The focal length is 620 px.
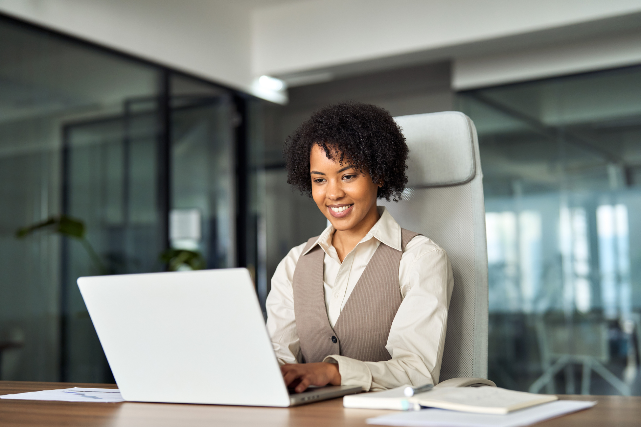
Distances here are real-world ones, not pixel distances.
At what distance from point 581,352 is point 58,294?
2.93 m

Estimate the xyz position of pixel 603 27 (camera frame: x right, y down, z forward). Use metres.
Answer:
(1.61, -1.06, 3.52)

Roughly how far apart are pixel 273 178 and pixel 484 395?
3.87m

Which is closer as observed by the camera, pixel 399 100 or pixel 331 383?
pixel 331 383

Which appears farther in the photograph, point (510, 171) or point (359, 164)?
point (510, 171)

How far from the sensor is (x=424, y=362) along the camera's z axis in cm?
128

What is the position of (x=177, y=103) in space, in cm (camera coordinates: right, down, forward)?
(-90, -69, 394)

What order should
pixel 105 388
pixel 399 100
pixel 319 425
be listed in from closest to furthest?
pixel 319 425 → pixel 105 388 → pixel 399 100

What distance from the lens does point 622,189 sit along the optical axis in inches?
141

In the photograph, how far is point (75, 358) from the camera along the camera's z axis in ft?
10.6

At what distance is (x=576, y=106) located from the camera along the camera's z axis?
3755 millimetres

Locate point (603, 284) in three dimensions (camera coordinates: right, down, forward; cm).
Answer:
(166, 41, 363)

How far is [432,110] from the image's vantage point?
14.2 feet

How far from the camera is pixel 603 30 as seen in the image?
11.8 feet

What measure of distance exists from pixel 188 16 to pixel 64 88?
3.61 ft

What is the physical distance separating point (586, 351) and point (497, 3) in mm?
2097

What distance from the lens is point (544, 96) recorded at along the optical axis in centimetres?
386

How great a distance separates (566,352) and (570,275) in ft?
1.50

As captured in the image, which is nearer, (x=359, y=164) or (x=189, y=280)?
(x=189, y=280)

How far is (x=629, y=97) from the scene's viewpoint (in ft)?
11.8

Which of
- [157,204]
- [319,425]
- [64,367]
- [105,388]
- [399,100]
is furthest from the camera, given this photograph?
[399,100]

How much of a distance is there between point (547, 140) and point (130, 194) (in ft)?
8.27

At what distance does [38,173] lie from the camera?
3.05 meters
